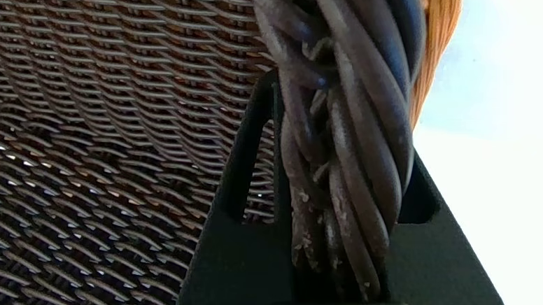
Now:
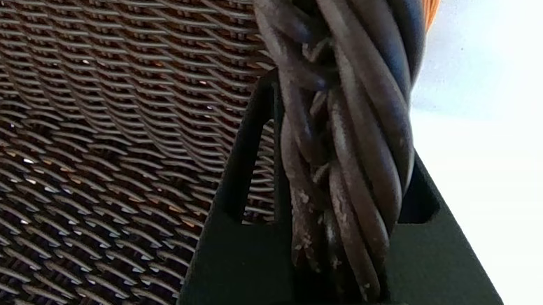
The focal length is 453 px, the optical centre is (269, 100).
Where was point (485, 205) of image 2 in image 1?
[484, 207]
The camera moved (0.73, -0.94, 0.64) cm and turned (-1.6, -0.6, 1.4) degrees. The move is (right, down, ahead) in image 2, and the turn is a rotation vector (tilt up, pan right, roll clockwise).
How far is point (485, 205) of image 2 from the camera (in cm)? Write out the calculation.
Same point in image 1: (484, 207)
Lens distortion: small
Without the rotation = (484, 207) rotated by (1.6, 0.6, -1.4) degrees = (491, 189)
Shift in y = 189 - 205 = -16 px
Pixels from centre = 189 - 100 = 89 px
Depth = (focal length · move down - pixels from centre · move ahead) / shift = (453 · (-0.94) - 89 · 0.64) / (-16) = (-425.82 - 56.96) / (-16) = -482.78 / (-16) = 30.2 cm
